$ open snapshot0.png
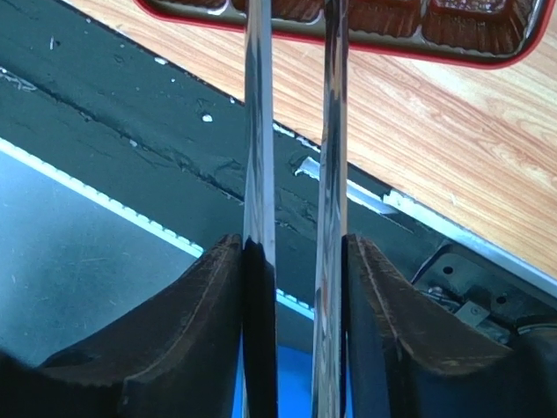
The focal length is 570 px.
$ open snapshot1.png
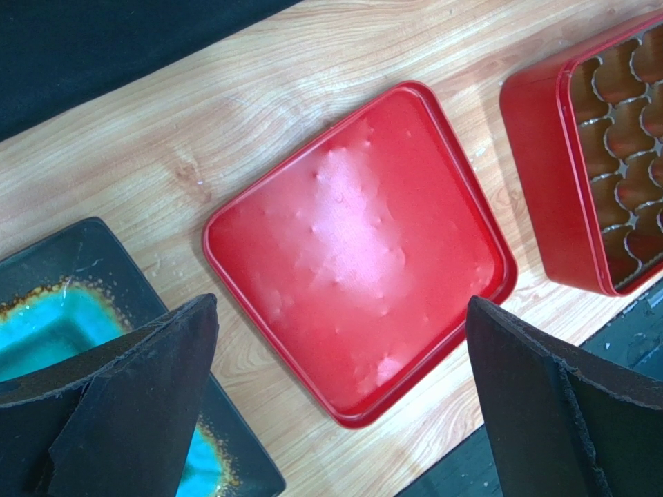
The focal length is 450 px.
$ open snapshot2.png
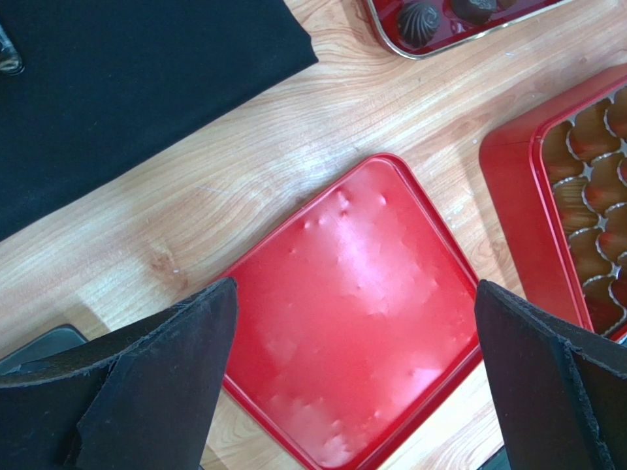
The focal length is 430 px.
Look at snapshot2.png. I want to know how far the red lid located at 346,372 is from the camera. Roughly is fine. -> 30 cm.
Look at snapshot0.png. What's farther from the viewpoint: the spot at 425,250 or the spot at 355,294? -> The spot at 425,250.
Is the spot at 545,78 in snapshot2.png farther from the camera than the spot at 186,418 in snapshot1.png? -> Yes.
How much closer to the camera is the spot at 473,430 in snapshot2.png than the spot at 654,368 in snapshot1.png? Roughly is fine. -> 11 cm.
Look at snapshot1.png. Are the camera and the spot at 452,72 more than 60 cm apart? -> No.
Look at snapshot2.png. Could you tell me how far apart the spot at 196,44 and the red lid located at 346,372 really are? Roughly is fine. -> 23 cm.
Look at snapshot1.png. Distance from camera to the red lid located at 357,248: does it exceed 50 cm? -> No.
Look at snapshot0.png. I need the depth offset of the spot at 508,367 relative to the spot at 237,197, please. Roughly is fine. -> -34 cm.
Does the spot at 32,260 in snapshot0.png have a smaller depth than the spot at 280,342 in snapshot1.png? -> No.
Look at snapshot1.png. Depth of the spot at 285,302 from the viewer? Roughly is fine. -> 29 cm.
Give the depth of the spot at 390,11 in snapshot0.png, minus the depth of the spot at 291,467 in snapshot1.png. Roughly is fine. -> -7 cm.
